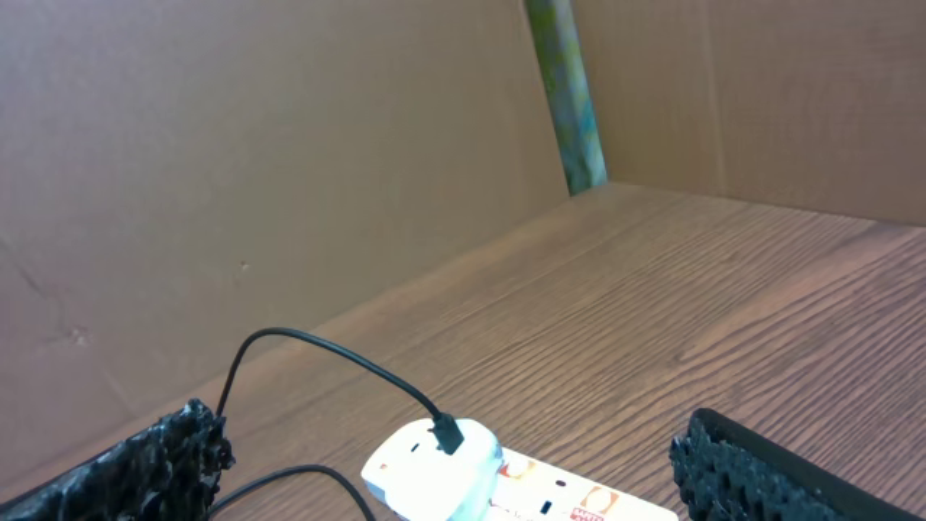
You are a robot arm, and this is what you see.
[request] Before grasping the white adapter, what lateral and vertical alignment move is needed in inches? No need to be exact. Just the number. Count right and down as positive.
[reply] (-1, 6)
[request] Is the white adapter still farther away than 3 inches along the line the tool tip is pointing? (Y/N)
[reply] Y
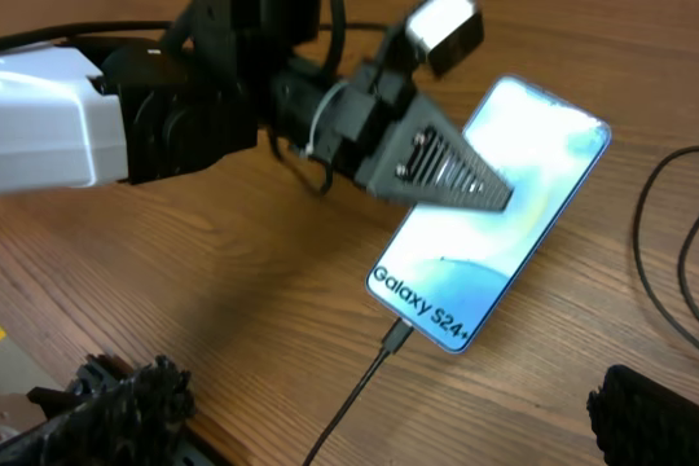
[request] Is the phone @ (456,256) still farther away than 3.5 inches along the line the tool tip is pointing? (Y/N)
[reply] Y
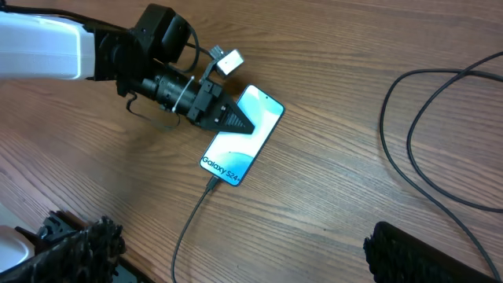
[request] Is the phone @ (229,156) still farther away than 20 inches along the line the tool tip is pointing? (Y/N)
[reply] N
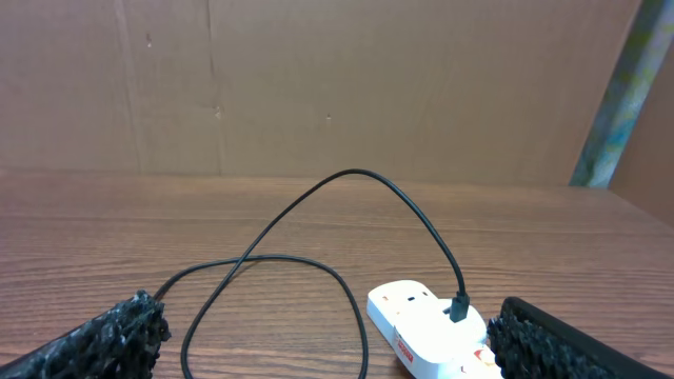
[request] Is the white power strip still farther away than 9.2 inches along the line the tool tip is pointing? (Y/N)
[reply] N
